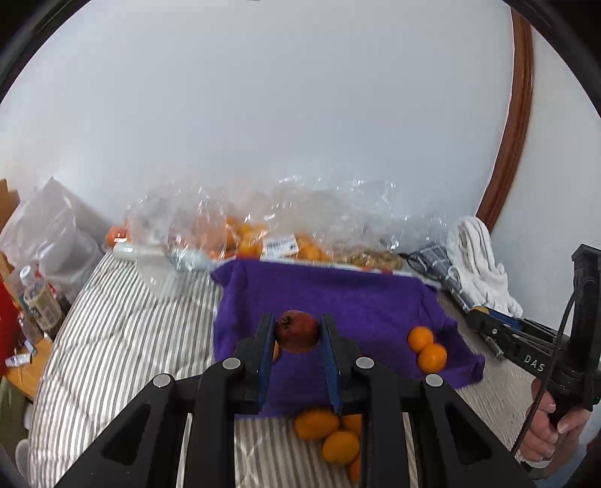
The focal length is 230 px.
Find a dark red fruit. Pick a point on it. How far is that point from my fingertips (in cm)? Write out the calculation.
Where the fingertips would meet: at (297, 320), depth: about 13.1 cm
Dark red fruit: at (297, 331), depth: about 10.7 cm
Forward = object depth - fingertip depth = 10.7 - 13.1 = -2.4 cm
Right of the fingertips: about 0.0 cm
Down from the fingertips: about -0.1 cm
Straight-line distance = sqrt(forward^2 + right^2 + down^2) = sqrt((-2.4)^2 + 0.0^2 + (-0.1)^2) = 2.4 cm
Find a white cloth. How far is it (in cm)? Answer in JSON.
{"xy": [483, 280], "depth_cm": 36.5}
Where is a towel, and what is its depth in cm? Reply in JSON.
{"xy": [376, 309], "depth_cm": 34.5}
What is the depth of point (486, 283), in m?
0.357
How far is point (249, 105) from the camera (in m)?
0.331
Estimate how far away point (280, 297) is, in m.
0.318
